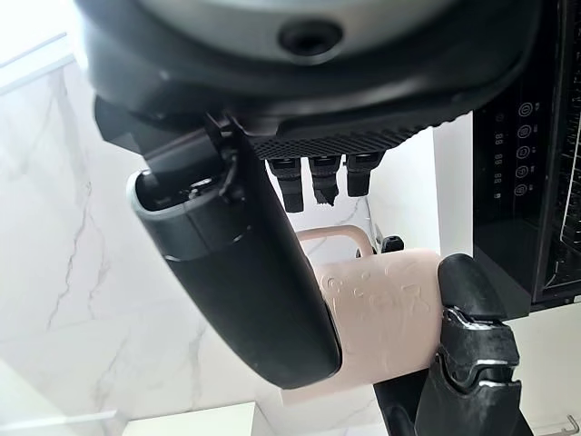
Q1. depth of pixel 361,102
[1] 0.207 m
[2] 0.087 m
[3] 0.135 m
[4] 0.057 m
A1. 4

Q2. Camera distance of pixel 550,191?
[1] 0.351 m
[2] 0.155 m
[3] 0.528 m
[4] 0.234 m
A2. 1

Q3. What's the z-distance of pixel 37,98 from the camera?
[1] 1.080 m
[2] 0.727 m
A3. 2

Q4. How far from the camera would you say pixel 222,203 is?
[1] 0.007 m
[2] 0.031 m
[3] 0.015 m
[4] 0.067 m
A4. 4

